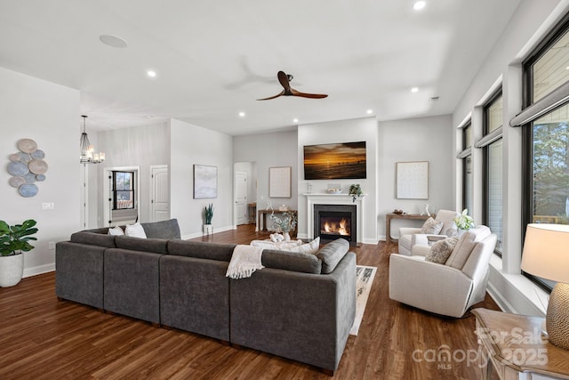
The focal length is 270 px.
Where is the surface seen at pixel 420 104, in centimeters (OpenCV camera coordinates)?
(275, -172, 554)

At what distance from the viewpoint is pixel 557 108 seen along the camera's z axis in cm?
221

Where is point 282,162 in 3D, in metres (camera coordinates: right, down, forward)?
(-0.07, -0.83, 8.29)

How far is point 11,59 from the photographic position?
11.9 feet

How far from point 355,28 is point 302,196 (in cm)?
476

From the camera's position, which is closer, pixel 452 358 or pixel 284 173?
pixel 452 358

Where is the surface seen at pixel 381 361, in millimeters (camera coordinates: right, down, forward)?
(757, 1335, 2133)

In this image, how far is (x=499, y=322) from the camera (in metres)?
1.55

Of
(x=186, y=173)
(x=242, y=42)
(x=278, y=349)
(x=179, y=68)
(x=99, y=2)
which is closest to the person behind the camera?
(x=278, y=349)

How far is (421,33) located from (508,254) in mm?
2553

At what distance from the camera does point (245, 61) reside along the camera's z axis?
12.1ft

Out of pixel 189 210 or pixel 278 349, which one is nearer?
pixel 278 349

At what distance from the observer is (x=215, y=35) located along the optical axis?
3059mm

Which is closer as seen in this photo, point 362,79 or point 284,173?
point 362,79

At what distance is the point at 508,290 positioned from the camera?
2.78m

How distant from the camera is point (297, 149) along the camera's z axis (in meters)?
8.02

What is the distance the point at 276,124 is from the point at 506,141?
5243mm

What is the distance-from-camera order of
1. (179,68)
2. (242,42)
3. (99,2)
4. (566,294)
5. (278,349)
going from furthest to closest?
(179,68), (242,42), (99,2), (278,349), (566,294)

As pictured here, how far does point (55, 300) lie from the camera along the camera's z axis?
330cm

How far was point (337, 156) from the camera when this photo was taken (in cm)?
684

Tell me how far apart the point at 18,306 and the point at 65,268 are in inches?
25.8

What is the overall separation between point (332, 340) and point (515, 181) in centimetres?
249

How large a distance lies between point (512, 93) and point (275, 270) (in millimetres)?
2989
